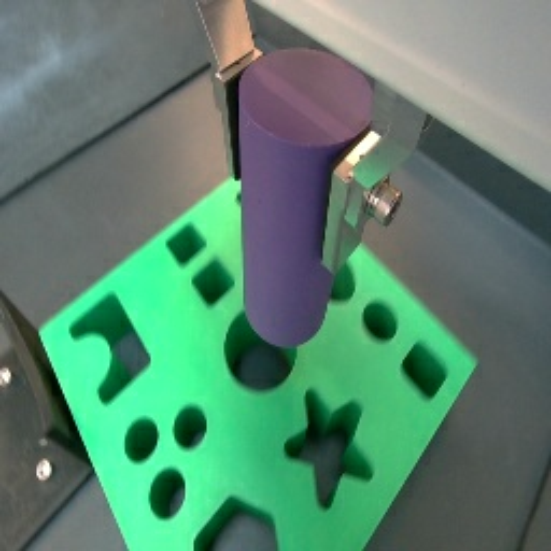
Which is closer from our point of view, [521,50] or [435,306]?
[521,50]

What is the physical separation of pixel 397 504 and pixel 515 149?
23.4 cm

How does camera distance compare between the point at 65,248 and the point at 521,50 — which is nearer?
the point at 521,50

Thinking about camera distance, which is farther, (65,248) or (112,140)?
(112,140)

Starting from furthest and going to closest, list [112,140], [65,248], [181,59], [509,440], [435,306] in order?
1. [181,59]
2. [112,140]
3. [65,248]
4. [435,306]
5. [509,440]

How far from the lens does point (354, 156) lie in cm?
11.0

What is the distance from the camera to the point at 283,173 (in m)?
0.117

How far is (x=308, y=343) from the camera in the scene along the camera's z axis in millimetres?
246

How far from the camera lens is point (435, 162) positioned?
398mm

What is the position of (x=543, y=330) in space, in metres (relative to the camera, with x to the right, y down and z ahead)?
(0.253, 0.038, 0.307)

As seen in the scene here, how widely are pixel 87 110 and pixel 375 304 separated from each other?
37.8 centimetres

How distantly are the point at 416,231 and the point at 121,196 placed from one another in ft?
1.068

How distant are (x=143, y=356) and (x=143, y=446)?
0.226ft

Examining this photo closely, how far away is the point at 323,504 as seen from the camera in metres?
0.241

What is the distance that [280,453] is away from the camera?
0.697ft

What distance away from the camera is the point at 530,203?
1.125 feet

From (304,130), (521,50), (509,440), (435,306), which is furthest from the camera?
(435,306)

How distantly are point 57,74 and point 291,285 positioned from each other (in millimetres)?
397

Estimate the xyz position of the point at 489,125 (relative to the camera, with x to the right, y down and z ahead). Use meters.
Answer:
(0.045, -0.023, 0.068)

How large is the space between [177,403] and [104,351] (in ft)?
0.210

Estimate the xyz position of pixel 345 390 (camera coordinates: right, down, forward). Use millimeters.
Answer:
(52, 60, 231)

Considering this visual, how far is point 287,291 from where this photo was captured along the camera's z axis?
6.00 inches

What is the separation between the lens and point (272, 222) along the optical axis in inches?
5.19
